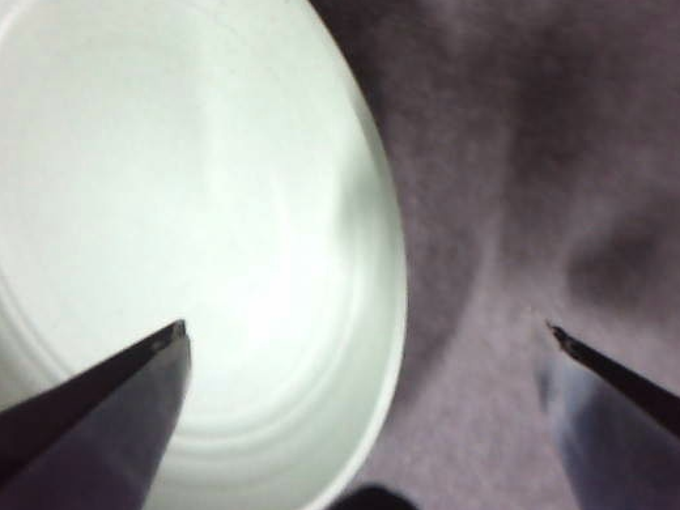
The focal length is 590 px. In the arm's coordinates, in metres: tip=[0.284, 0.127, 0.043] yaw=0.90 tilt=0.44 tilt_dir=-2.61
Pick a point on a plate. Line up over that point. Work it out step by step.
Plate: at (160, 148)
Going straight down, the gripper lands at: (395, 306)
Offset right in the picture ≈ -0.084 m
Offset up in the picture ≈ 0.037 m
Picture right, in the arm's axes = (cos(yaw), sin(yaw)) = (cos(0.90), sin(0.90)) = (0.622, 0.783)
Picture up, in the arm's axes = (-sin(yaw), cos(yaw)) = (-0.783, 0.622)
Move = offset right × picture right + offset up × picture up = -0.084 × (0.622, 0.783) + 0.037 × (-0.783, 0.622) = (-0.081, -0.043) m
Target = tip + move = (0.284, 0.127) + (-0.081, -0.043) = (0.203, 0.084) m
Length of the move = √((-0.081)² + (-0.043)²) = 0.092 m
Lined up before moving (within 0.02 m)? 0.092 ≥ 0.02, so no
